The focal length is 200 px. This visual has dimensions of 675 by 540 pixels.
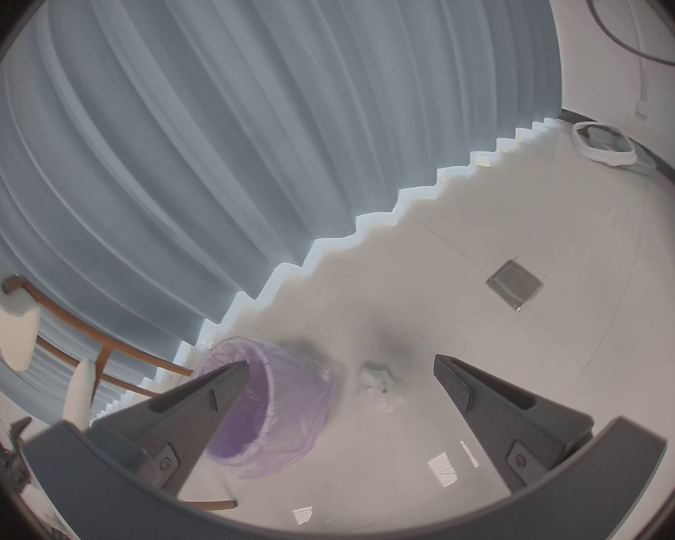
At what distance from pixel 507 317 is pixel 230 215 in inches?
31.36

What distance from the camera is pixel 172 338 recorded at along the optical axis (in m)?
0.710

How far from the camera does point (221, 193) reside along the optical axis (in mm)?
517

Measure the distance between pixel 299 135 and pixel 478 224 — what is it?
1.840 feet

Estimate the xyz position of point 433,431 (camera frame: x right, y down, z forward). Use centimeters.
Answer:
(18.6, 32.0, 30.6)

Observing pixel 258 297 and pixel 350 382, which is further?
pixel 258 297

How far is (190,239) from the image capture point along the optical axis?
0.475 metres

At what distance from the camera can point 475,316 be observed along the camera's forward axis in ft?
1.298

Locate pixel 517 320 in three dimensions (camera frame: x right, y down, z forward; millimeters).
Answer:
(401, 115, 343)

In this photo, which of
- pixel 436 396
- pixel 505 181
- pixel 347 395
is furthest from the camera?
pixel 505 181

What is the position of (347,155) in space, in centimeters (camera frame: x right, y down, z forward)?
(2.7, -33.1, 53.4)

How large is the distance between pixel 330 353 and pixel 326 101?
65.6 centimetres

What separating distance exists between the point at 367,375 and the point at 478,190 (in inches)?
26.82

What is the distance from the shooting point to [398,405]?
36.6 centimetres

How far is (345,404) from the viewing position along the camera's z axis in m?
0.417

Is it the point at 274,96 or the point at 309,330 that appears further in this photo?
the point at 309,330

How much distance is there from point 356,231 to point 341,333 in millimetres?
363

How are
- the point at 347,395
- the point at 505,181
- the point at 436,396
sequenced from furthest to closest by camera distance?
the point at 505,181 → the point at 347,395 → the point at 436,396

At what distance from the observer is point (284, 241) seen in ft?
2.083

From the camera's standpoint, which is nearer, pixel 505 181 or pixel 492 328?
pixel 492 328

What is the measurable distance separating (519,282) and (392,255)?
0.356m

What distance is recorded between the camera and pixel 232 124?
1.321 ft

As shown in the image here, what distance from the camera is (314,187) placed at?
0.560 m
